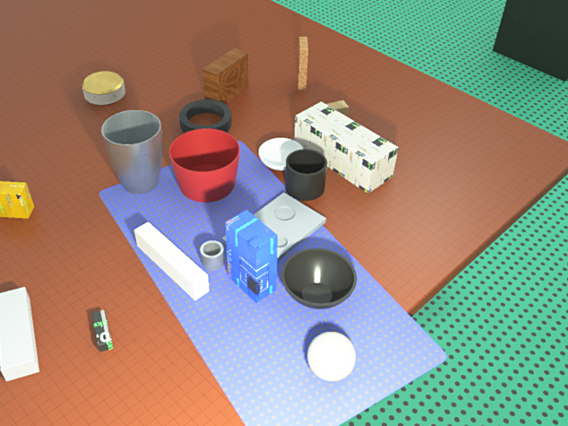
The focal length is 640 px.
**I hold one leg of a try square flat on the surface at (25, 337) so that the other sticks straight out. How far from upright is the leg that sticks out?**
1 deg

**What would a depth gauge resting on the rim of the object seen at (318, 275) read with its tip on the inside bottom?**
42 millimetres

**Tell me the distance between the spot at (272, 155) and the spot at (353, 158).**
163 millimetres

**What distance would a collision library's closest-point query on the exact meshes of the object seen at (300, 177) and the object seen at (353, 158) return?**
36 millimetres

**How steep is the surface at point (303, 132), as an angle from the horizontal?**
90 deg

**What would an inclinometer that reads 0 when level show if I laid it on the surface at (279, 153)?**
1 deg

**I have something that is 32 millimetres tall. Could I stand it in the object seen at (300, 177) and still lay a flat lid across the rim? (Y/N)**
Y

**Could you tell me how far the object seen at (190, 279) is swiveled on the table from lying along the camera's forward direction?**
46 deg

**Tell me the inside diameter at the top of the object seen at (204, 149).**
117 millimetres

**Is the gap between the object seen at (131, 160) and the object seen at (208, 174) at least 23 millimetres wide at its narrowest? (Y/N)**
N

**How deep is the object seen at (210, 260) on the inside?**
27 millimetres

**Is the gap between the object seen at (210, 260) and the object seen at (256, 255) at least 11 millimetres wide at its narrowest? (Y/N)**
Y

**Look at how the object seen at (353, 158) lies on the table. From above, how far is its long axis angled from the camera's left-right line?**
47 deg

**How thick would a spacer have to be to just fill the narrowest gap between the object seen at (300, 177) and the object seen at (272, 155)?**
5 millimetres

